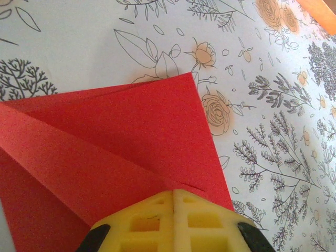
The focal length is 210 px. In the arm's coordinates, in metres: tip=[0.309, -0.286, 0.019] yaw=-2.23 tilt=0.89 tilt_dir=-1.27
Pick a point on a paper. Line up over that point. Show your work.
Paper: pixel (121, 136)
Going straight down, the gripper lands at: (166, 200)
Gap right in the image ≈ -0.025 m
Gap up in the image ≈ 0.029 m
Image right, in the arm's axes = (cos(yaw), sin(yaw)) = (cos(-2.23), sin(-2.23)) = (-0.612, -0.790)
Image up, in the arm's axes = (-sin(yaw), cos(yaw)) = (0.790, -0.612)
Move = gap right × image right + gap up × image up = -0.025 × (-0.612, -0.790) + 0.029 × (0.790, -0.612) = (0.038, 0.002) m
Goal = tip + move = (0.309, -0.286) + (0.038, 0.002) = (0.347, -0.284) m
Distance to move = √(0.038² + 0.002²) = 0.038 m
Already lined up (within 0.02 m)? 0.038 ≥ 0.02, so no
